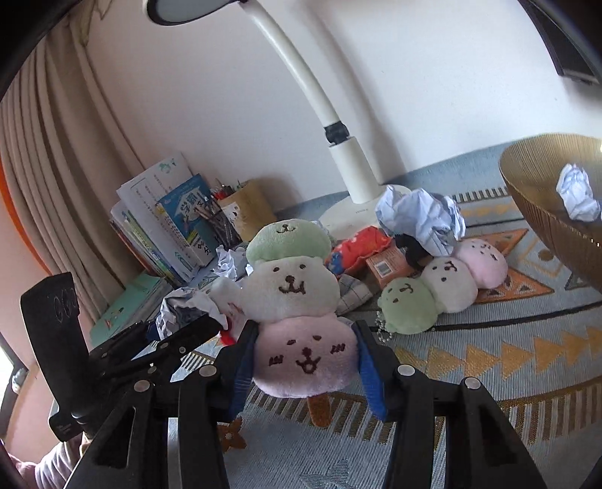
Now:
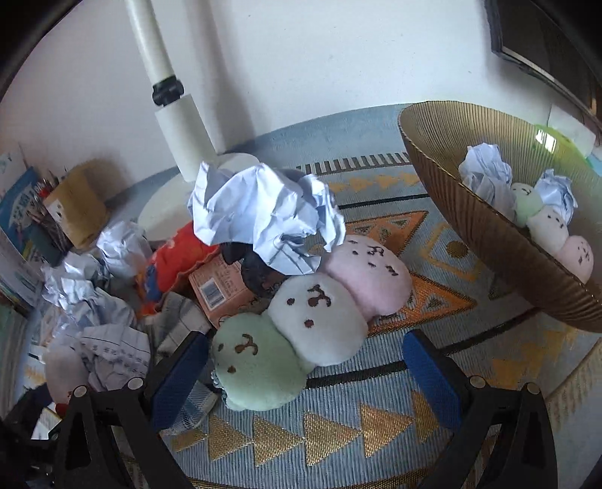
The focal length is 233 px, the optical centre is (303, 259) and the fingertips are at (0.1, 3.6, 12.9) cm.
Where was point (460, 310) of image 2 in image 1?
[541, 294]
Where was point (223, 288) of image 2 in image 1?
[391, 265]
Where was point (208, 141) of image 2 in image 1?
[371, 174]
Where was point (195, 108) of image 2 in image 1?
[360, 147]
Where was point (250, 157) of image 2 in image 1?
[404, 188]
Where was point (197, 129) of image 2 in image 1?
[363, 164]
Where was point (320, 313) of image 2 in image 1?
[451, 275]
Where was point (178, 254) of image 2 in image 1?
[359, 246]
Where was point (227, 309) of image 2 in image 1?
[393, 277]
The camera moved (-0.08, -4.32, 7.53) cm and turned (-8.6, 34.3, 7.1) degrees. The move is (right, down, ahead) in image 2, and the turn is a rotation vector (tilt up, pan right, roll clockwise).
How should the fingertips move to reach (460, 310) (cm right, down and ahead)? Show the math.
Same point in image 1: (541, 294)
Lens distortion: too large to triangulate
Depth by eye ≈ 11.2 cm
Right of the camera ≈ 9.3 cm
Down from the camera ≈ 3.0 cm
Offset = (right, down, depth) − fingertips = (9.3, 3.0, 11.2) − (0.1, 3.6, 12.9) = (9.2, -0.6, -1.7) cm
Between the fingers? no
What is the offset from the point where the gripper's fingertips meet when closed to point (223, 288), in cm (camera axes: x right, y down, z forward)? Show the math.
Same point in image 1: (391, 265)
Lens distortion: small
With the camera's turn undone = (391, 265) rotated by (8.6, -34.3, -7.1) degrees = (245, 227)
Disparity in y = 227 − 288 = -61 px
Pixels from centre = 227 − 259 = -32 px
Depth = (focal length × move down − pixels from centre × move ahead) ÷ disparity = (233 × (-4.32) − (-32) × 7.53) ÷ (-61) = (-1006.56 − (-240.96)) ÷ (-61) = -765.6 ÷ (-61) = 12.6 cm
Right of the camera ≈ -4.5 cm
Down from the camera ≈ 1.6 cm
Offset = (right, down, depth) − fingertips = (-4.5, 1.6, 12.6) − (0.1, 3.6, 12.9) = (-4.6, -2.0, -0.3) cm
Between the fingers? no
